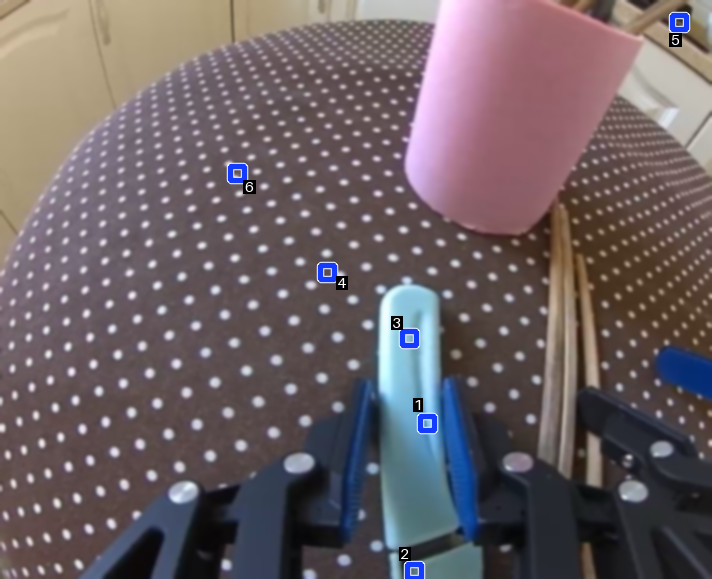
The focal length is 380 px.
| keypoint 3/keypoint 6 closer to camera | Keypoint 3. |
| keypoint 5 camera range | 17.2 inches. |
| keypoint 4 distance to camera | 5.8 inches. |
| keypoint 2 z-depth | 3.5 inches. |
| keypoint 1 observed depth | 4.2 inches. |
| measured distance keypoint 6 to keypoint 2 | 6.9 inches. |
